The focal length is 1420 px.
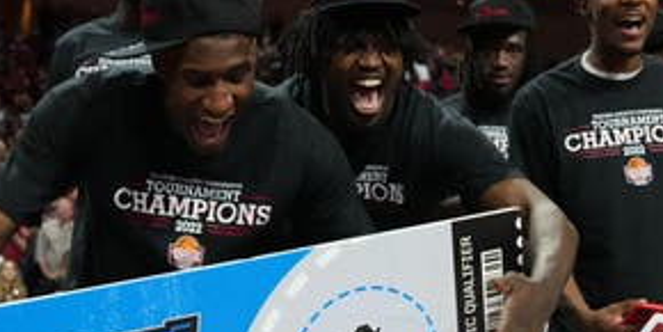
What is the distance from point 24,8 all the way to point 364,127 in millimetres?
25309

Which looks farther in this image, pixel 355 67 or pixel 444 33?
pixel 444 33

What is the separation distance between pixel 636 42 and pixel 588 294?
721mm

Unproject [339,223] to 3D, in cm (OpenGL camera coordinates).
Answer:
(2, -12, -308)

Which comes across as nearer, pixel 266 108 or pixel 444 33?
pixel 266 108

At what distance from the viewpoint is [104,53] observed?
186 inches

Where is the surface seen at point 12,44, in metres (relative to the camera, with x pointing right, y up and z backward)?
(-5.49, 2.09, -24.36)

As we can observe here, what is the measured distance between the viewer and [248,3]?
2.84 metres

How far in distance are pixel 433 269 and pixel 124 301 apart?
599 millimetres

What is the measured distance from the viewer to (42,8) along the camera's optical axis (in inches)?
1070

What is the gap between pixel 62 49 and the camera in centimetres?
495

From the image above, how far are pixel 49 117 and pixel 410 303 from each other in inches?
36.0

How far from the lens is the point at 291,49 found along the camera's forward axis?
3.88 metres

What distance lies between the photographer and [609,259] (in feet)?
12.9

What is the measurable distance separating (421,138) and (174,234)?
0.78 m

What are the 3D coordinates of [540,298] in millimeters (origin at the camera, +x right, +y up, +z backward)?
(415, -263, -2820)

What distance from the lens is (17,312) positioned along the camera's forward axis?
2.32 m

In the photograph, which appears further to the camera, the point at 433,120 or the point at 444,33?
the point at 444,33

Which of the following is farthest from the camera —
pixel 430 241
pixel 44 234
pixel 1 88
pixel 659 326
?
pixel 1 88

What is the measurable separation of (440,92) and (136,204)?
19.9 m

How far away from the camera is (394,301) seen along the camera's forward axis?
263cm

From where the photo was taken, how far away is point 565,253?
3.02m

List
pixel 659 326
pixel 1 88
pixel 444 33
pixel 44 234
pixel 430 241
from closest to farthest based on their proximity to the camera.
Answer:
pixel 430 241, pixel 659 326, pixel 44 234, pixel 1 88, pixel 444 33
